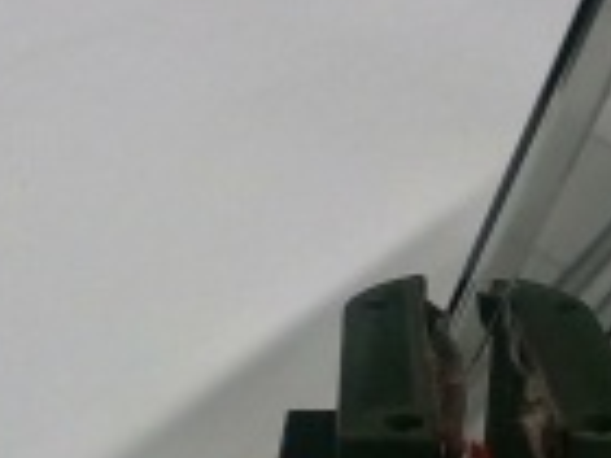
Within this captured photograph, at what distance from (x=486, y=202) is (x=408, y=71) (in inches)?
3.45

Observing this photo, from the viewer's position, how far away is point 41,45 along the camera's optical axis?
0.35 m

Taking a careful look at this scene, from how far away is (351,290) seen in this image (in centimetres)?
27.3

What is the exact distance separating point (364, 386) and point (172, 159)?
0.760ft

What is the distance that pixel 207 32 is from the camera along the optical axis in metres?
0.38

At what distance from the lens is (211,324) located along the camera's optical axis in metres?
0.25

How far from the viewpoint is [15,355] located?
229 mm

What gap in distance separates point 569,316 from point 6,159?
229 millimetres

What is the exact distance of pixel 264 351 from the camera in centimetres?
24.6

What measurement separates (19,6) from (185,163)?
0.359 ft

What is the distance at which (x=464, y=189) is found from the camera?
327 mm

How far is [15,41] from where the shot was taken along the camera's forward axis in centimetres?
34.6

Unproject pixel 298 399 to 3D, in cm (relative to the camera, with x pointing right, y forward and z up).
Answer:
(-0.1, 23.5, -4.3)

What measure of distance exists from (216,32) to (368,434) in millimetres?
323

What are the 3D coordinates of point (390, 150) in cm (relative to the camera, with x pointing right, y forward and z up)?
(3.1, 33.9, 2.7)

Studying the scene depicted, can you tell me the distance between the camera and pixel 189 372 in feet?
0.77

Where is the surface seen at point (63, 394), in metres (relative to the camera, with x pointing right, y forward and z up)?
(-0.056, 0.222, -0.039)
